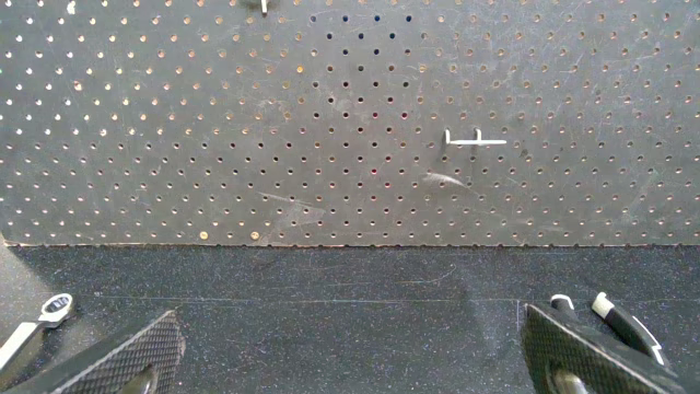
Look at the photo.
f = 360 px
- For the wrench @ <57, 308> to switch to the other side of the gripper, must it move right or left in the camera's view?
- Right.
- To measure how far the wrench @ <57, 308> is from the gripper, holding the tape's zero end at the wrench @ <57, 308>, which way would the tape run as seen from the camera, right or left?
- Right.
